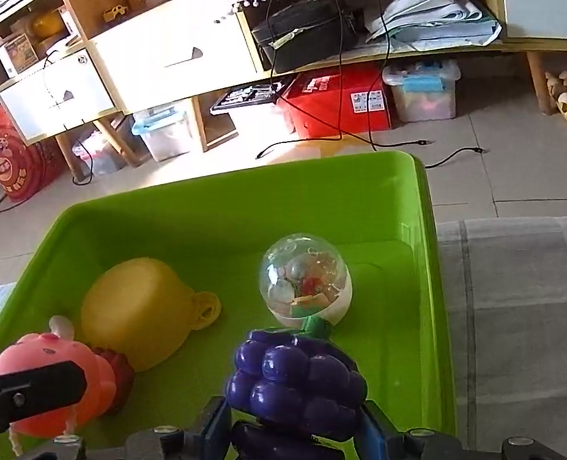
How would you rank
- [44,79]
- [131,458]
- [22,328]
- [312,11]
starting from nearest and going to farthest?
1. [131,458]
2. [22,328]
3. [312,11]
4. [44,79]

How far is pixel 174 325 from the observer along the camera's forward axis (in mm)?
263

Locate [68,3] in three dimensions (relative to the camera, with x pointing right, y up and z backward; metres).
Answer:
(-0.516, 0.576, -0.930)

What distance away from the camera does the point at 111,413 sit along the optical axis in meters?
0.24

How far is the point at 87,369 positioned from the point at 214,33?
0.92 m

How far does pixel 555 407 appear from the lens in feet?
0.59

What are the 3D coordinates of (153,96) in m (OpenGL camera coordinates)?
(-0.323, 0.346, -1.092)

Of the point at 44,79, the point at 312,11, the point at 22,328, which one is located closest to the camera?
the point at 22,328

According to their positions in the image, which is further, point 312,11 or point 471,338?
point 312,11

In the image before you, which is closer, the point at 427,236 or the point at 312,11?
the point at 427,236

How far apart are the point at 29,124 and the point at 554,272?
1.37m

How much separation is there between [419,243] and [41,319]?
0.24m

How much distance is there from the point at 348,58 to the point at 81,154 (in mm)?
833

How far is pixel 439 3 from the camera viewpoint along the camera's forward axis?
845 mm

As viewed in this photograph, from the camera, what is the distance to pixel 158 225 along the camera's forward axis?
310 millimetres

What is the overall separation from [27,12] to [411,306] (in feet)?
4.57

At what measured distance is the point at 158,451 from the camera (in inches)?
3.28

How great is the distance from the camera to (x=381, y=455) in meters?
0.10

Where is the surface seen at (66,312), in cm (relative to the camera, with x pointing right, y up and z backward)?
(-15.3, -5.3, -29.1)

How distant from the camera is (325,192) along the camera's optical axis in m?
0.28

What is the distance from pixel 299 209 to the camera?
0.29m

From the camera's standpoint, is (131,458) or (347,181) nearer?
(131,458)

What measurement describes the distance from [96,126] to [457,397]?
1234mm
